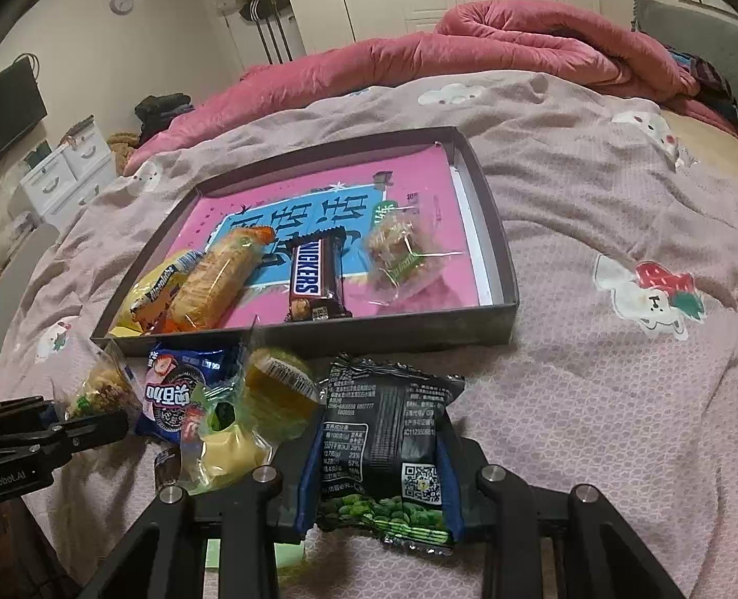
From where the picture was taken, the point at 125,385 is about 150 millimeters away.
The point at 202,409 lies at roughly 140 millimeters from the camera.
In this photo, of the point at 629,380 and the point at 108,324, the one closer to the camera is the point at 629,380.
From the camera's viewpoint, the farther of the point at 313,591 and the point at 285,390 is the point at 285,390.
From the lens, the point at 388,278 is about 159 millimeters away.
From the point at 313,591 to the point at 108,324 it is 256 millimeters.
